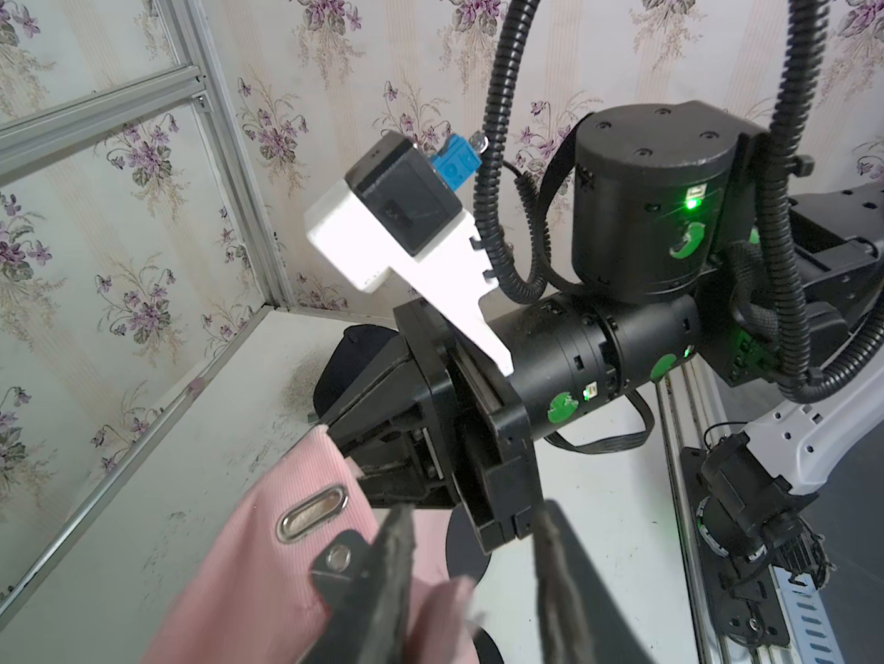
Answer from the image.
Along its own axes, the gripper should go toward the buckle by 46 mm to the left and 54 mm down.
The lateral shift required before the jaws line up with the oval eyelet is 57 mm to the left.
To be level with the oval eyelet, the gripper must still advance 38 mm.
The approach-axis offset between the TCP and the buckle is 25 mm.
